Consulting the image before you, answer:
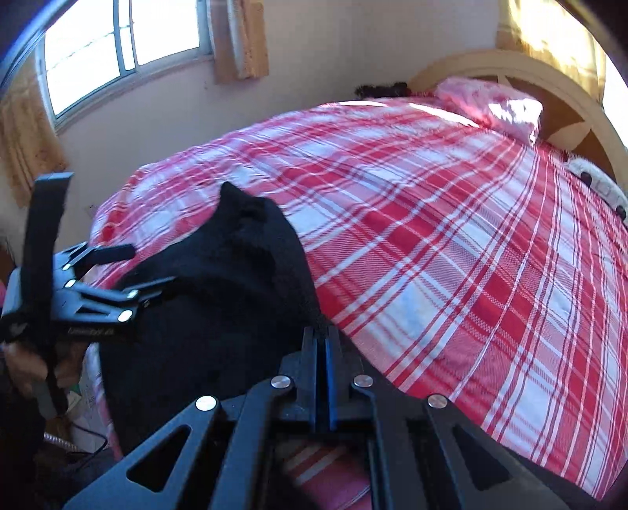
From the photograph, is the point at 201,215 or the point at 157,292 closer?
the point at 157,292

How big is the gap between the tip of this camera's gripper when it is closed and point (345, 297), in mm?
97

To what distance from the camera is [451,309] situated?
0.681ft

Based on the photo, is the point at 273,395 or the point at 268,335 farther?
the point at 268,335

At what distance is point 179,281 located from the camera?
0.205 metres

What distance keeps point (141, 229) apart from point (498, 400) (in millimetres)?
498

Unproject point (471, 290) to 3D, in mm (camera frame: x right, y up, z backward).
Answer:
(165, -23, -218)

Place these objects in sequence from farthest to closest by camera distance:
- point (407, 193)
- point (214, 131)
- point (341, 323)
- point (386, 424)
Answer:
point (214, 131) → point (407, 193) → point (341, 323) → point (386, 424)

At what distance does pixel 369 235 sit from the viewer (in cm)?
27.4

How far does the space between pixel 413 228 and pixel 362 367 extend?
9.06 inches

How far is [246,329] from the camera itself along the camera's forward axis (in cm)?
18.1

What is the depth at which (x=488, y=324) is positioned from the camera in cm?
19.1

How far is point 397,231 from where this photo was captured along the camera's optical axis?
0.275 m

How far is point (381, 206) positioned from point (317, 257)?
4.85 inches

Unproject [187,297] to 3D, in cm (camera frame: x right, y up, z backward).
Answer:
(-12.0, -2.7, -20.1)

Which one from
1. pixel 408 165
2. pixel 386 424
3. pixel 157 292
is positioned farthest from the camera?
pixel 408 165

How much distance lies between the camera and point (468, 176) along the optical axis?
1.189ft

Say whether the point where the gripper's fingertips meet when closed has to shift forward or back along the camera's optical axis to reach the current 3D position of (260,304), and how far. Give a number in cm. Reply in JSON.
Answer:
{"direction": "forward", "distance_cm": 6.3}

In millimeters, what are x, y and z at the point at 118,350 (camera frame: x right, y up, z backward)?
(-190, -79, -162)

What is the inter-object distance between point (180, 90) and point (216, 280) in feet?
4.478

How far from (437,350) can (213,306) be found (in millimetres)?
199

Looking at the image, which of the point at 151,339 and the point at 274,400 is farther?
the point at 151,339

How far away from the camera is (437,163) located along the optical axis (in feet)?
1.276

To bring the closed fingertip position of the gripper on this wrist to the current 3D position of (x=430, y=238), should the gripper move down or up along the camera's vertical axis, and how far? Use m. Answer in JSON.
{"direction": "up", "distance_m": 0.073}

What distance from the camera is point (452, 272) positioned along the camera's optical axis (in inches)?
9.23

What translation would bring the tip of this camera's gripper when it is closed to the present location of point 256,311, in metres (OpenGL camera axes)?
(-0.049, 0.002, -0.060)

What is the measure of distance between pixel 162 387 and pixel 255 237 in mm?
165
